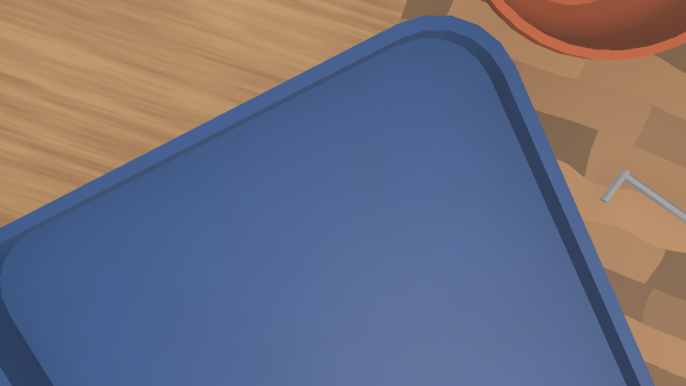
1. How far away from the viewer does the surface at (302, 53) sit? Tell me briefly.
Around 18.2 centimeters.
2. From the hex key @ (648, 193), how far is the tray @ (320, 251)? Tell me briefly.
Estimated: 13.4 centimeters.
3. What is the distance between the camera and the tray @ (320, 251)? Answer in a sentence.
The depth is 19.1 centimeters.
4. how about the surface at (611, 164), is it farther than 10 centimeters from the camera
yes
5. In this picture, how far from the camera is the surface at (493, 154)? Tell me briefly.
18.2 centimeters.
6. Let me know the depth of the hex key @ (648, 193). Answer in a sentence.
The depth is 18.3 centimeters.
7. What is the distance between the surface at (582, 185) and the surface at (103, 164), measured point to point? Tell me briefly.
Straight line: 19.7 centimeters.
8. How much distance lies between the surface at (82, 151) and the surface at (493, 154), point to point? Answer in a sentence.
They're about 16.8 centimeters apart.
